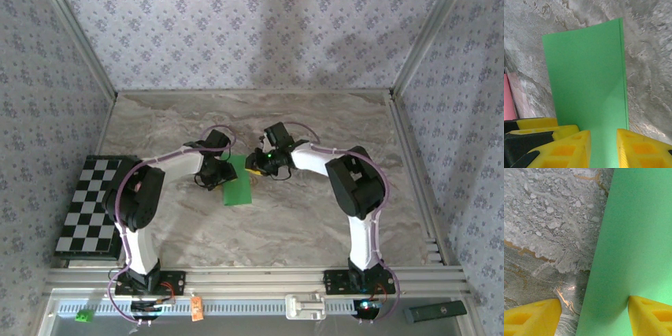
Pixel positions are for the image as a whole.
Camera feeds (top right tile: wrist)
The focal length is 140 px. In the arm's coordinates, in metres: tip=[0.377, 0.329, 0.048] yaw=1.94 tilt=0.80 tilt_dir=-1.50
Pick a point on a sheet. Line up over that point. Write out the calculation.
Sheet: pixel (588, 77)
Going straight down, the gripper lands at: (627, 120)
Offset right in the picture ≈ -0.044 m
Offset up in the picture ≈ 0.033 m
Picture right, in the arm's axes = (cos(yaw), sin(yaw)) = (cos(1.94), sin(1.94)) = (-0.361, 0.933)
Picture up, in the arm's axes = (-sin(yaw), cos(yaw)) = (-0.933, -0.361)
Move = offset right × picture right + offset up × picture up = -0.044 × (-0.361, 0.933) + 0.033 × (-0.933, -0.361) = (-0.015, -0.053) m
New position = tip + move = (0.377, 0.329) + (-0.015, -0.053) = (0.362, 0.276) m
Length of the move = √((-0.015)² + (-0.053)²) = 0.055 m
Already lined up (within 0.02 m)? 0.055 ≥ 0.02, so no
